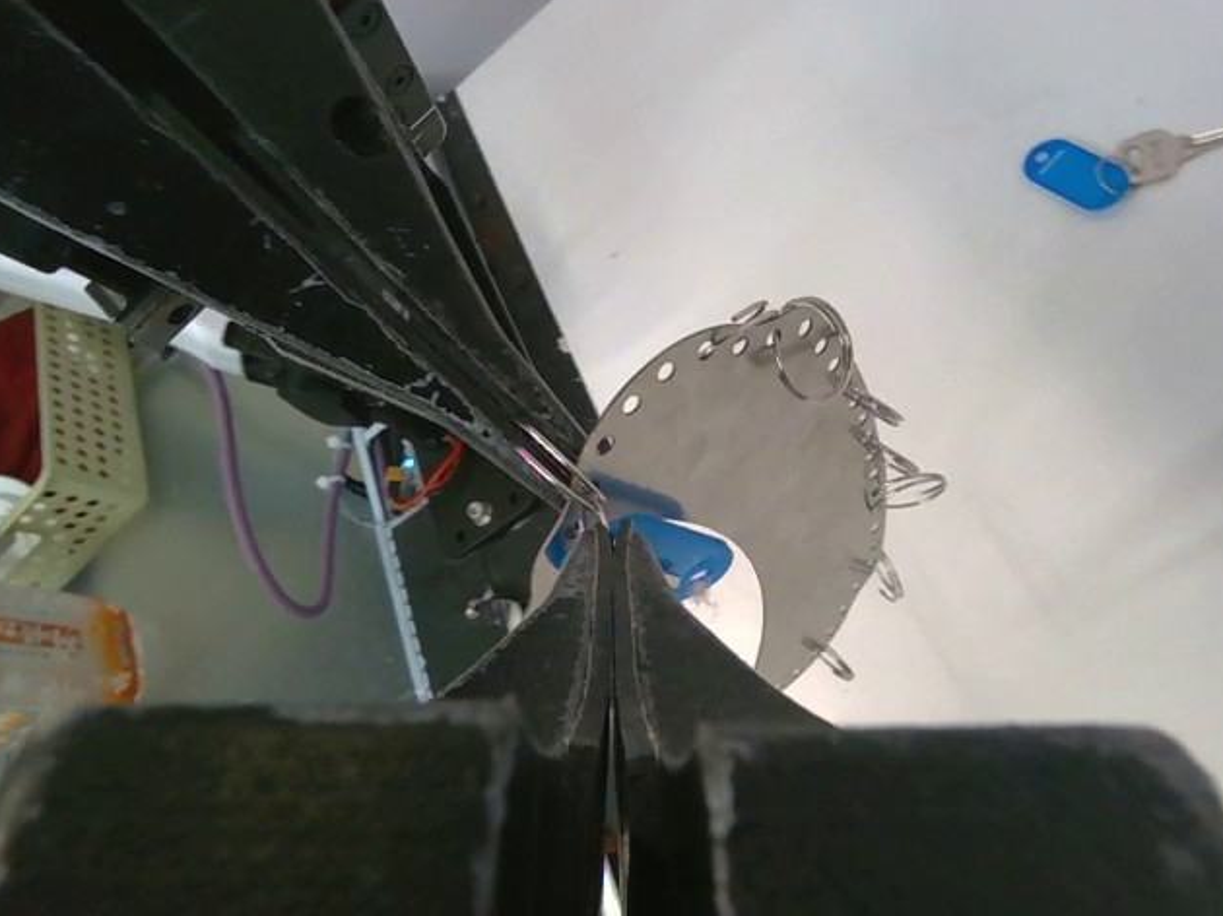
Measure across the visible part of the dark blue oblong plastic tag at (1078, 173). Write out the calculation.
Actual size ≈ 4.6 cm
Edges: (1031, 150), (1123, 196)
Size in the image = √((1123 − 1031)² + (196 − 150)²) = 103 px
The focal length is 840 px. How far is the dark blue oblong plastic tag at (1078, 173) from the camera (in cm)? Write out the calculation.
Distance = focal length × actual size / size in the image = 840 × 4.6 / 103 = 37.5 cm
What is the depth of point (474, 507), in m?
0.475
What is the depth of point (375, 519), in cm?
52.5
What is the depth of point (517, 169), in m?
0.562
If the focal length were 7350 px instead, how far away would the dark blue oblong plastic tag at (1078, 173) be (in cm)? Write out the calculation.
Distance = focal length × actual size / size in the image = 7350 × 4.6 / 103 = 328.3 cm
